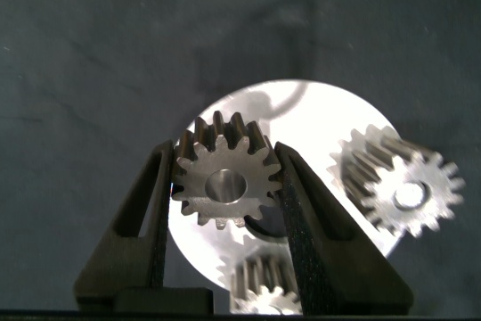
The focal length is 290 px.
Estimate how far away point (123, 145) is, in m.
0.167
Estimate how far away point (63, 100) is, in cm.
16.2
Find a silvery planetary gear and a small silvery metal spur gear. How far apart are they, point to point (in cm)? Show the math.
Silvery planetary gear: pixel (401, 183), depth ≈ 11.9 cm
Small silvery metal spur gear: pixel (225, 156), depth ≈ 10.4 cm
Difference across the image ≈ 7.5 cm
Depth difference = 11.9 - 10.4 = 1.5 cm
Straight-line distance = √(difference across the image² + depth difference²) = √(7.5² + 1.5²) = 7.6 cm
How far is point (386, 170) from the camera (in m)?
0.119
